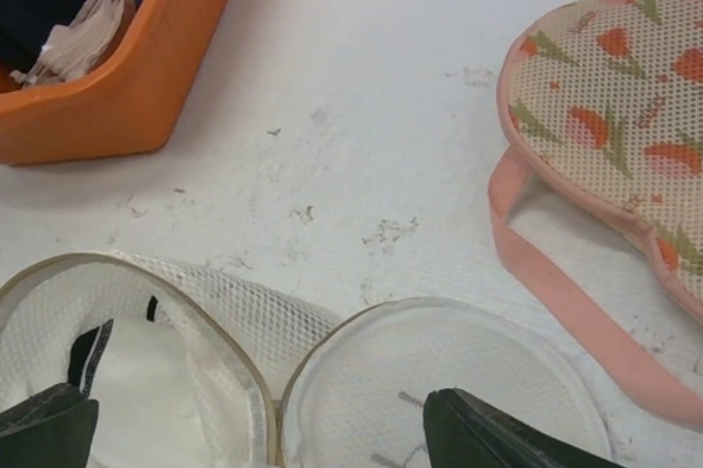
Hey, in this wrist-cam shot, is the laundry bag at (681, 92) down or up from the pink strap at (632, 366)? Up
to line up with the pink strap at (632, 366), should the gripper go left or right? Right
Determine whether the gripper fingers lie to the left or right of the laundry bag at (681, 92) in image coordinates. Left
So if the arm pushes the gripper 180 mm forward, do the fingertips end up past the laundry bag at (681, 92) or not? Nope
